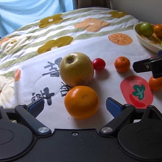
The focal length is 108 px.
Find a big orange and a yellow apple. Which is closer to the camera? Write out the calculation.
Big orange: at (81, 101), depth ≈ 15.8 cm
Yellow apple: at (76, 71), depth ≈ 19.6 cm
Depths: 15.8 < 19.6
Answer: big orange
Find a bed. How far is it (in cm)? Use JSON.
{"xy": [91, 50], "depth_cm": 31.0}
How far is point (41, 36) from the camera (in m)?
0.84
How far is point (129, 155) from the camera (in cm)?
3.8
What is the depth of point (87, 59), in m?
0.21
